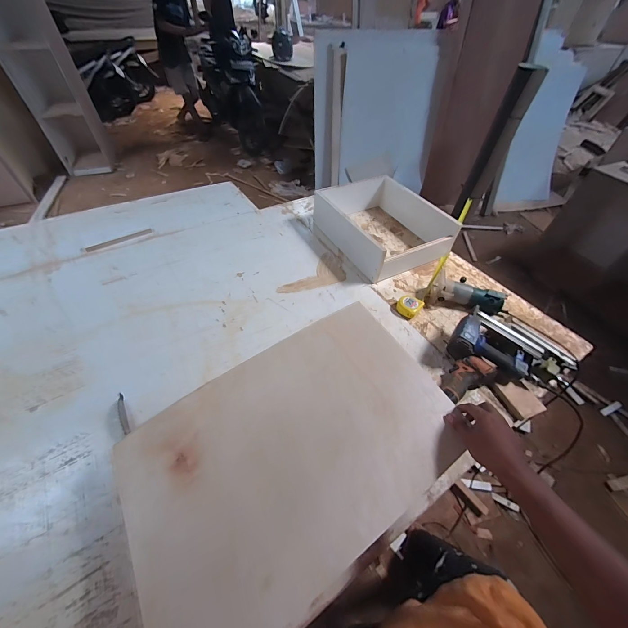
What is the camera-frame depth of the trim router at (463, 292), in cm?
92.4
